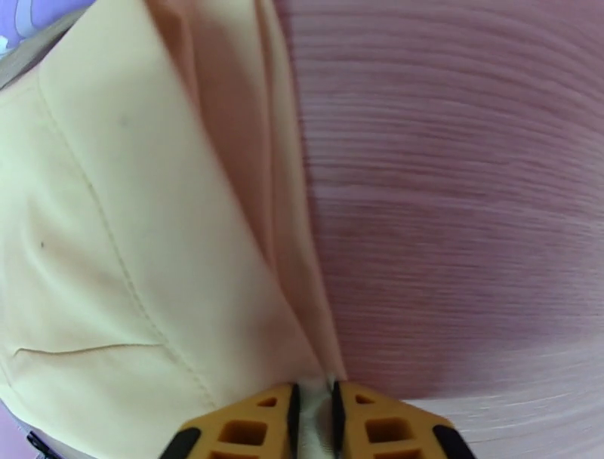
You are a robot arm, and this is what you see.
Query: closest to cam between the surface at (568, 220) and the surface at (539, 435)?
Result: The surface at (568, 220).
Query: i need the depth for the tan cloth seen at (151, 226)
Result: 0.077 meters.
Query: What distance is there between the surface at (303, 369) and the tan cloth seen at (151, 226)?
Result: 0.058 meters.
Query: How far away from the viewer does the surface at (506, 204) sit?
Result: 0.066 meters.
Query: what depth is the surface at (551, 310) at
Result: 0.071 meters.
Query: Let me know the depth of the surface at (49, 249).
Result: 0.082 meters.
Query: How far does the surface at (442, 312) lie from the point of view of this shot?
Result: 0.077 meters.
